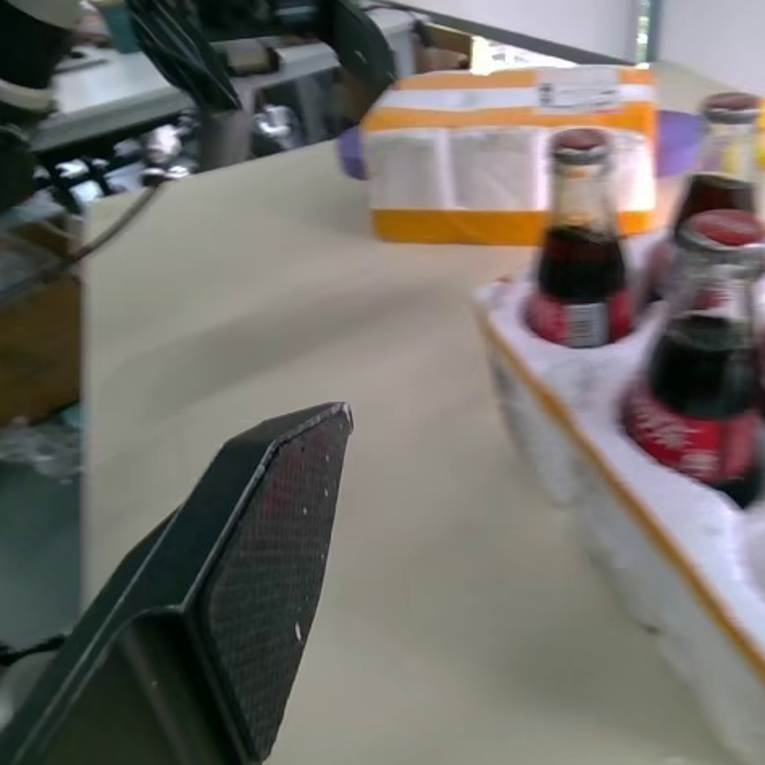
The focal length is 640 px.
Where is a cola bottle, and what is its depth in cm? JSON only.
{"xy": [691, 412], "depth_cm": 23.8}
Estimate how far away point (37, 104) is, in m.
0.355
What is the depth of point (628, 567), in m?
0.270
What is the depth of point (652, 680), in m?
0.277
